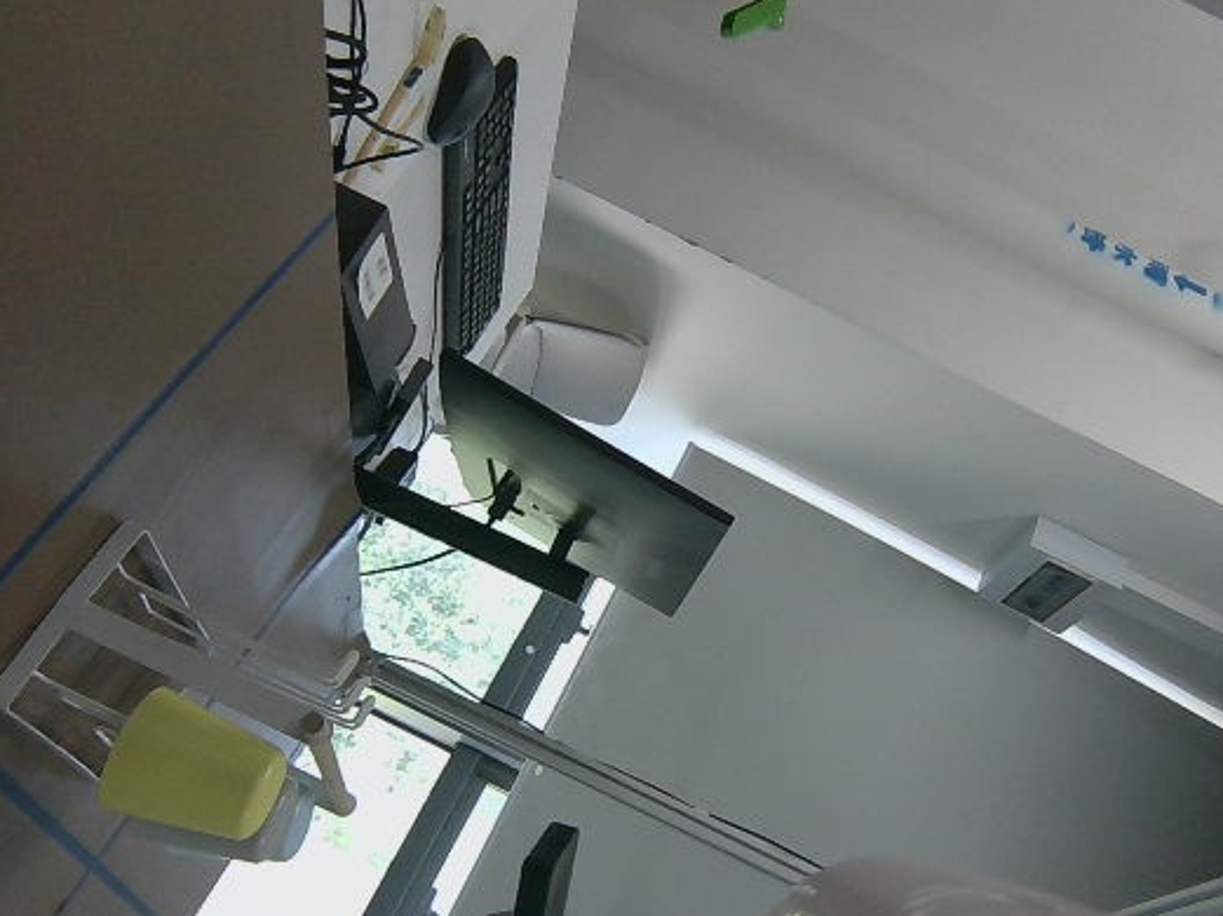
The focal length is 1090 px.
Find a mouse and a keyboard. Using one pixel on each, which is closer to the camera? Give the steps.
Mouse: at (465, 88), depth ≈ 107.2 cm
Keyboard: at (475, 163), depth ≈ 121.0 cm
Comparison: 107.2 < 121.0
Closer: mouse
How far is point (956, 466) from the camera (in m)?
2.575
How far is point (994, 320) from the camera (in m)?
2.391
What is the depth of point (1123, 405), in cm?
236.8
